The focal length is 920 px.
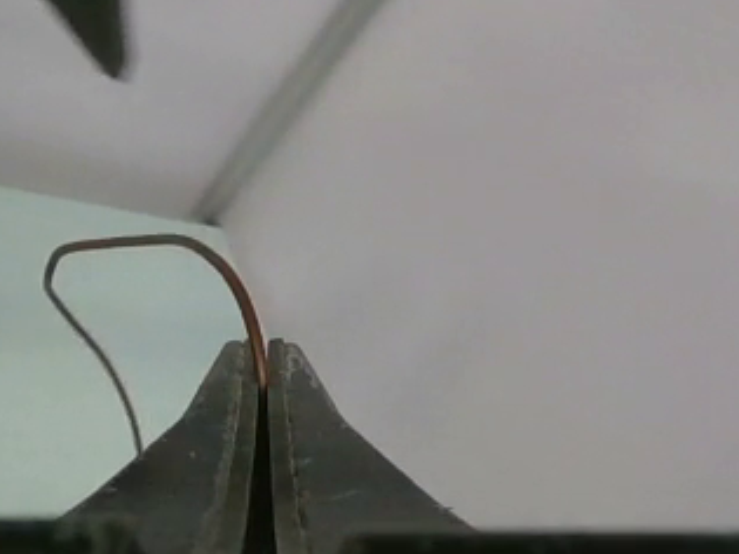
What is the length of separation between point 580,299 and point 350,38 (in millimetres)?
412

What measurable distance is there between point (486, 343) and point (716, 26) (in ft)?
1.048

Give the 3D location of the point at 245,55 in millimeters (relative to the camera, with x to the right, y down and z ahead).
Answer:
(-139, -246, 1005)

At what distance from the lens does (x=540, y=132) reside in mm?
828

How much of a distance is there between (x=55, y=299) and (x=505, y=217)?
16.73 inches

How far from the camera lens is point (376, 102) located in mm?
976

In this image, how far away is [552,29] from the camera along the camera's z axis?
0.833 m

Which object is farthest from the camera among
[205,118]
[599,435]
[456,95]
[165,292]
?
[205,118]

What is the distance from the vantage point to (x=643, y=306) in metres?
0.742

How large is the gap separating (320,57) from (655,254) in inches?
18.27

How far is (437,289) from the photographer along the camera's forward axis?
0.888 meters

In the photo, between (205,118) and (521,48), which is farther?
(205,118)

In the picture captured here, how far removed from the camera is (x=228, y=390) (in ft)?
0.384

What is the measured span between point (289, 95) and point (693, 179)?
49.4 cm

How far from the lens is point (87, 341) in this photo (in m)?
0.839

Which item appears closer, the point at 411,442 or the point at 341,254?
the point at 411,442

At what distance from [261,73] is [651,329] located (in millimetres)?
528

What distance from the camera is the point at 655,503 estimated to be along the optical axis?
2.356ft

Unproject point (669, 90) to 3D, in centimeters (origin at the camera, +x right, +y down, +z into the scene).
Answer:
(23.5, -14.8, 75.0)

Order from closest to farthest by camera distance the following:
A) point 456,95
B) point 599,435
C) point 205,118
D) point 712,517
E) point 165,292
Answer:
point 712,517 → point 599,435 → point 456,95 → point 165,292 → point 205,118

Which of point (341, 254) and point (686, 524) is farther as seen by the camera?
point (341, 254)

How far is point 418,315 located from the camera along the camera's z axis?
2.954 ft

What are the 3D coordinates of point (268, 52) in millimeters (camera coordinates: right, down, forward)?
(-114, -251, 1017)
